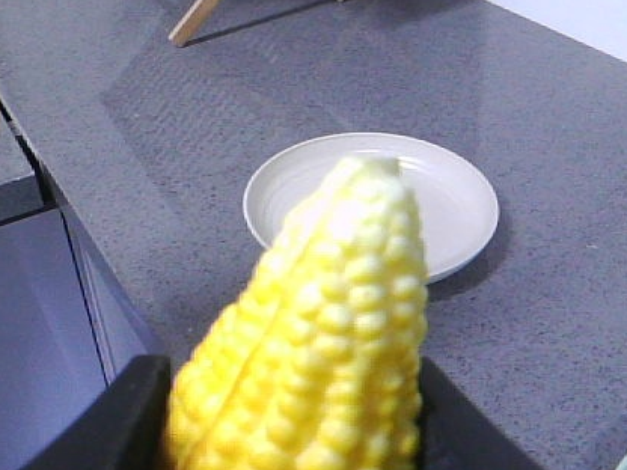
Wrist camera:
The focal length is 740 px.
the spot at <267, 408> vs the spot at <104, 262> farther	The spot at <104, 262>
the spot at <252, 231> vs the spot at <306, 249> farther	The spot at <252, 231>
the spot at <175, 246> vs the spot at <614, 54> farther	The spot at <614, 54>
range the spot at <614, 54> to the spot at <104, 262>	61 cm
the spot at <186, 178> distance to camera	68 cm
